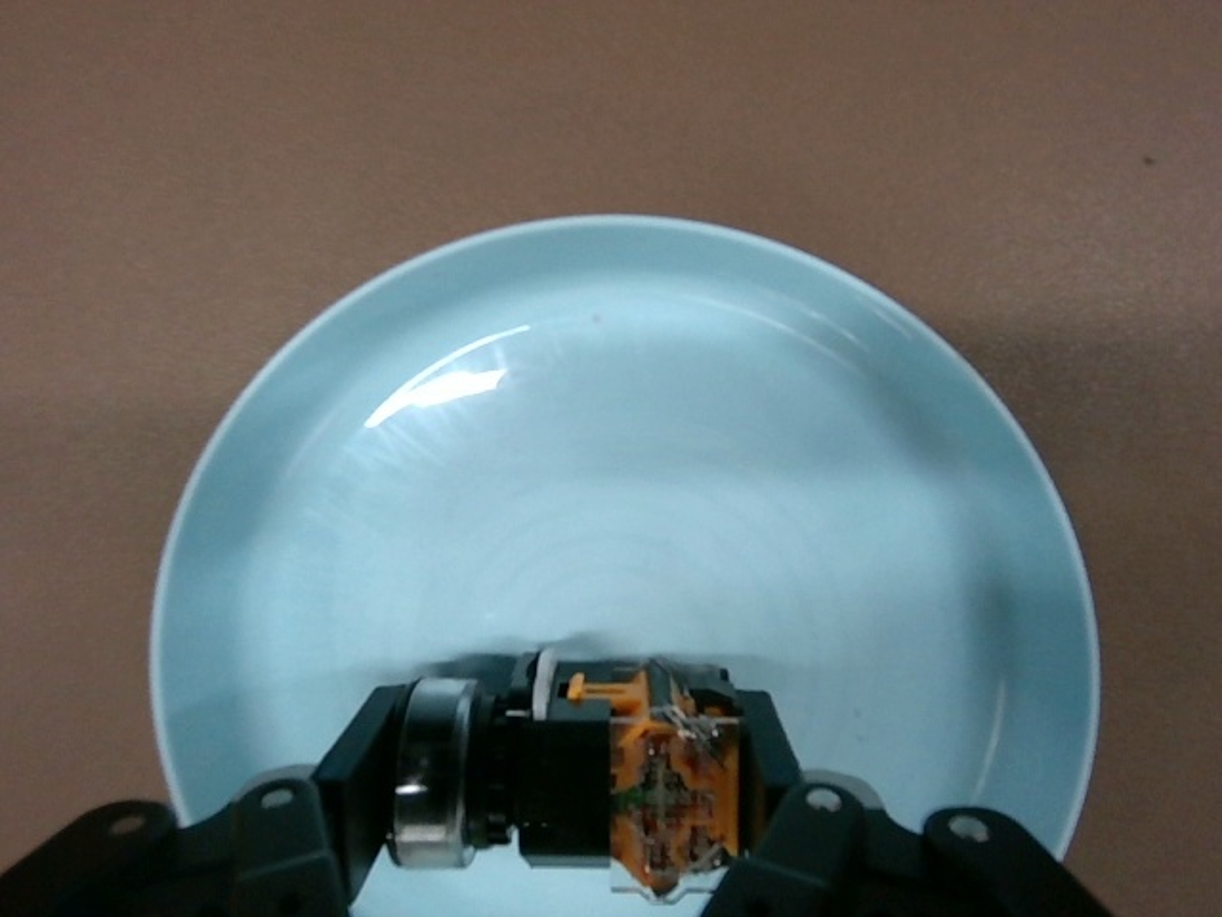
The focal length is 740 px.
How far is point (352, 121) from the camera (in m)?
0.152
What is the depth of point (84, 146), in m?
0.155
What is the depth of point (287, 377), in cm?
14.3
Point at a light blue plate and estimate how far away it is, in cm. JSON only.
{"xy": [592, 434], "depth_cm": 14.7}
